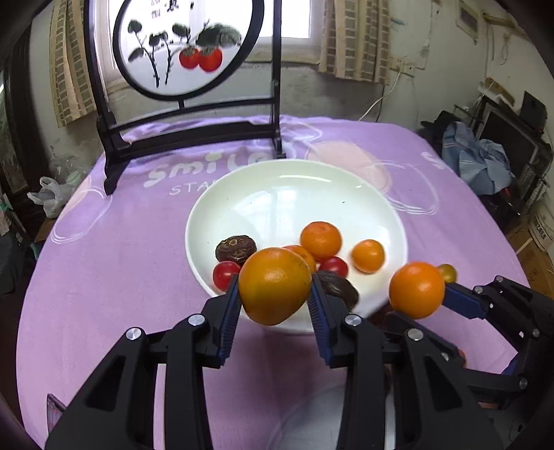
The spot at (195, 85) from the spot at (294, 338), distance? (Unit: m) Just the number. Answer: 0.382
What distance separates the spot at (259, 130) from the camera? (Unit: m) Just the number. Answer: 0.368
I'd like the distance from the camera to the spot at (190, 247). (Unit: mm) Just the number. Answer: 206
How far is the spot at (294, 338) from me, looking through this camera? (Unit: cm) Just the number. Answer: 17.8
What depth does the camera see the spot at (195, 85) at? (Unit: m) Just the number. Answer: 0.277
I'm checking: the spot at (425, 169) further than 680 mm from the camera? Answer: No.
